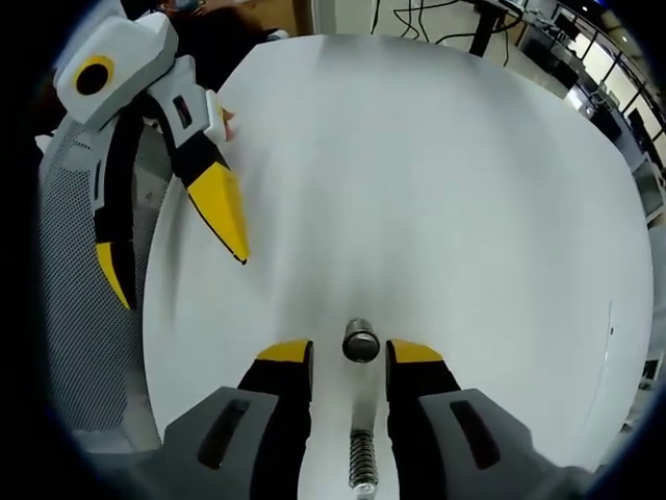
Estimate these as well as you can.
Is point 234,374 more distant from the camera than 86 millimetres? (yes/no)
yes
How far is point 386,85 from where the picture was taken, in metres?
0.198 metres
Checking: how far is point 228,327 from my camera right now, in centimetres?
13.8 centimetres
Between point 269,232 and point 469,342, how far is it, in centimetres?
16.7 centimetres
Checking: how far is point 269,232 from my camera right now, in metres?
0.156 metres
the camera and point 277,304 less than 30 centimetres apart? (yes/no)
yes
